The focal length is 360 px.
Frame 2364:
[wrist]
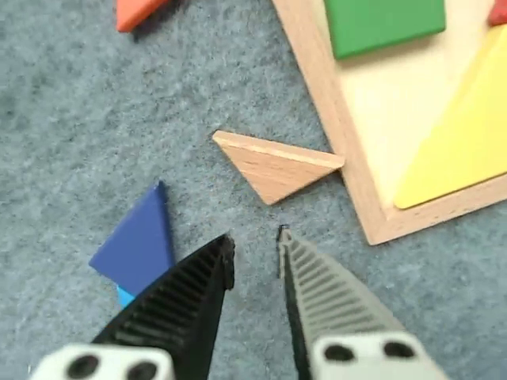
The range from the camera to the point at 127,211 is 151 mm.
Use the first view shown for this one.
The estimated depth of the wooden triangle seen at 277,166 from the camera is 132 mm.
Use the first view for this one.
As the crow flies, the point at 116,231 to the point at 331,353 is 102 mm.
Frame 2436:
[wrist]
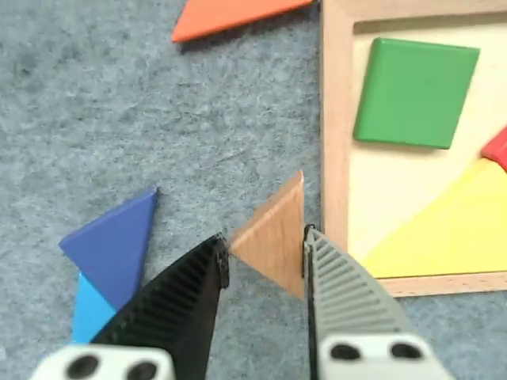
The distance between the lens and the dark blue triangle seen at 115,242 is 148 mm.
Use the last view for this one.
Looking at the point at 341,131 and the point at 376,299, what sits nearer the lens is the point at 376,299.
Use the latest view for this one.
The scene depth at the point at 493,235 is 146 mm.
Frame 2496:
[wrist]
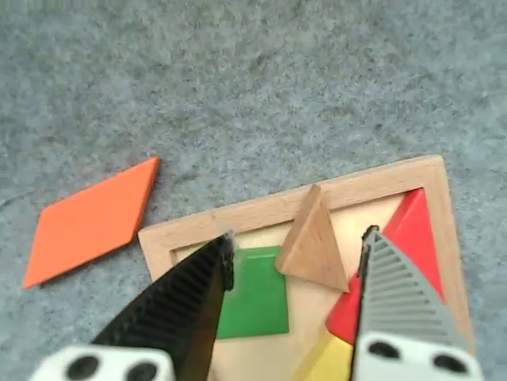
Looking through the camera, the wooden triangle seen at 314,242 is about 137 mm away.
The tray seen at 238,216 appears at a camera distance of 139 mm.
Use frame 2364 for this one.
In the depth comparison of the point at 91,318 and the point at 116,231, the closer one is the point at 116,231.
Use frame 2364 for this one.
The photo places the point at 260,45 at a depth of 127 mm.
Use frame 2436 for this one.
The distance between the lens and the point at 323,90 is 126 mm.
